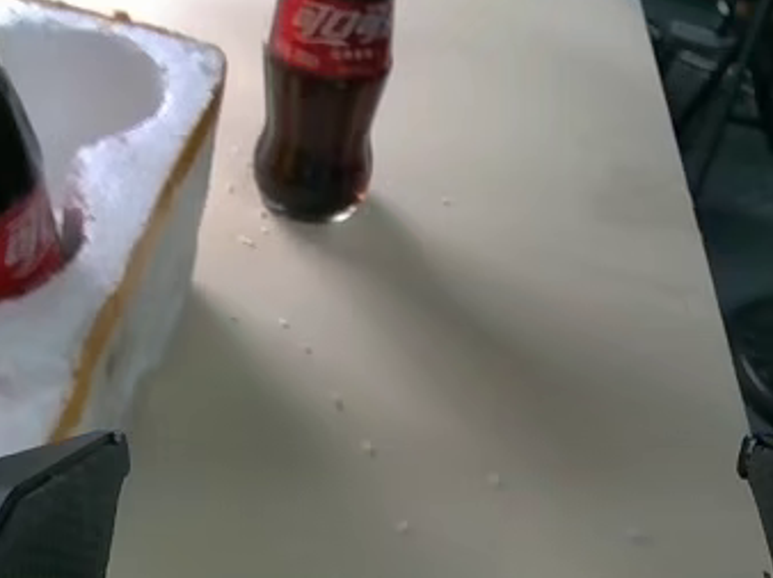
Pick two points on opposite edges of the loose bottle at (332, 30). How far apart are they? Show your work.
Real size: about 5.1 cm
Edge pixels: (270, 24), (393, 36)
Size in the image = sqrt((393 - 270)^2 + (36 - 24)^2) = 124 px
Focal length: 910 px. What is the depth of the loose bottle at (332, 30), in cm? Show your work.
Depth = focal length * real size / size in the image = 910 * 5.1 / 124 = 37.4 cm
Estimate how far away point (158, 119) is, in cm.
27.2
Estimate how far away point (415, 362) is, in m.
0.368
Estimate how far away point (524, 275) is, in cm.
42.1
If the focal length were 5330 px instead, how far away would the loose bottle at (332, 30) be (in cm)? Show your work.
Depth = focal length * real size / size in the image = 5330 * 5.1 / 124 = 219.2 cm
